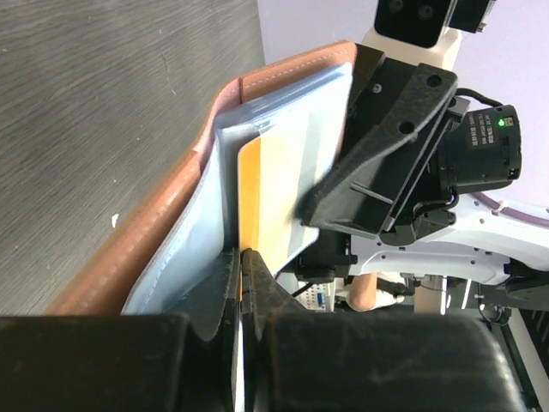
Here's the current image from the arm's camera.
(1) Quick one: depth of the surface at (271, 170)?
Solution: 4.8 inches.
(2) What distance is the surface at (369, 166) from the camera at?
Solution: 7.5 inches.
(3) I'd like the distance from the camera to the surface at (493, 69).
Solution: 25.8 inches.
